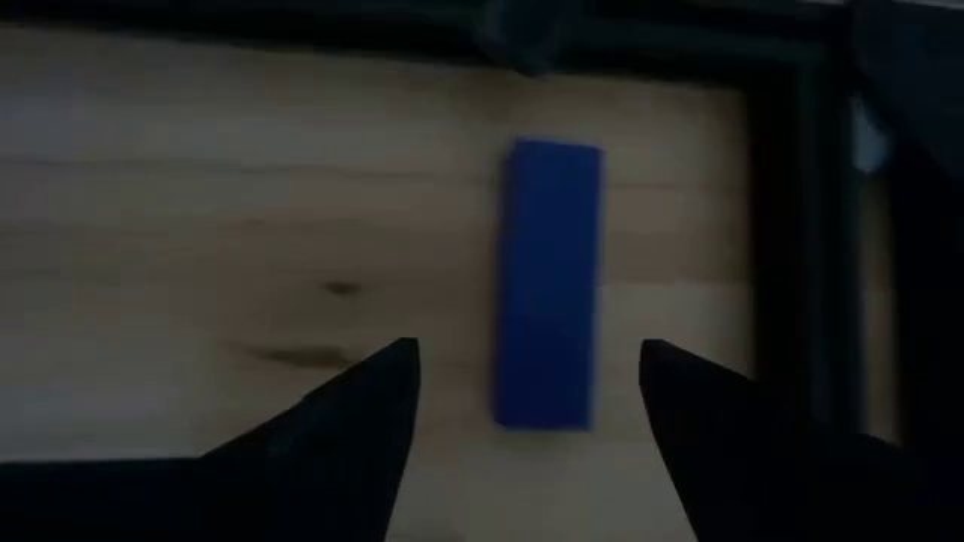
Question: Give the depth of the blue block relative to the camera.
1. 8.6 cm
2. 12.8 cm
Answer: 2. 12.8 cm

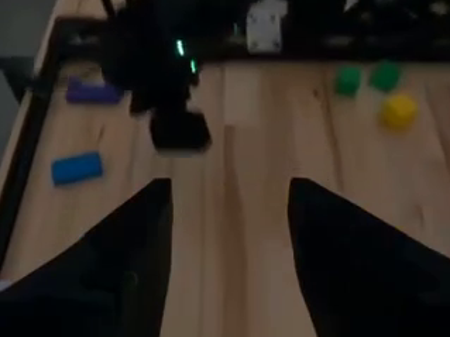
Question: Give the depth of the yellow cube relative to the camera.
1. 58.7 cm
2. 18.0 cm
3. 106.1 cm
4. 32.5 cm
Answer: 1. 58.7 cm

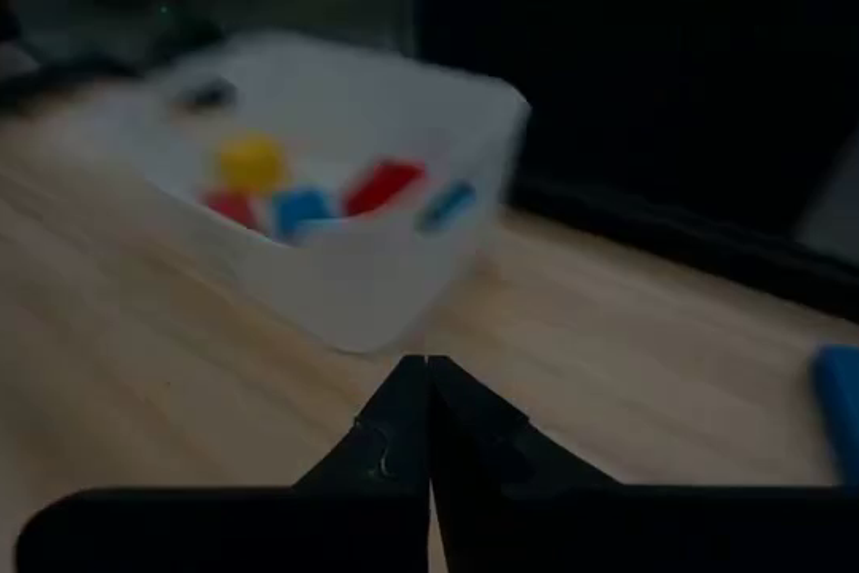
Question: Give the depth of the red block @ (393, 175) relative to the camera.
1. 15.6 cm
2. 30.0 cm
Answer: 2. 30.0 cm

